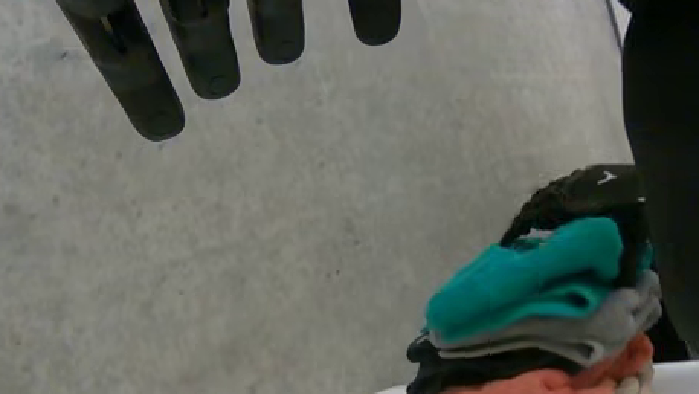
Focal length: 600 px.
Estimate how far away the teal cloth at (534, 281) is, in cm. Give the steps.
Actual size ≈ 20.2 cm
Endpoints: (427, 313), (620, 256)
Size in the image = sqrt((620 - 427)^2 + (313 - 256)^2) = 201 px
Distance = focal length * actual size / size in the image = 600 * 20.2 / 201 = 60.3 cm
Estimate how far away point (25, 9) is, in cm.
66.1
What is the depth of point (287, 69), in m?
0.971
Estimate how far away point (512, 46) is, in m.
1.691
